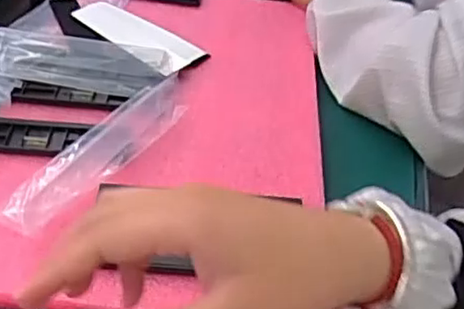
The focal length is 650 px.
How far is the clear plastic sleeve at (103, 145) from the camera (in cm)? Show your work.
Edge pixels: (7, 222), (181, 86)
Physical span: about 18.6 cm
Apparent span = sqrt((181 - 7)^2 + (222 - 86)^2) = 221 px
Depth = focal length * physical span / apparent span = 650 * 18.6 / 221 = 54.7 cm
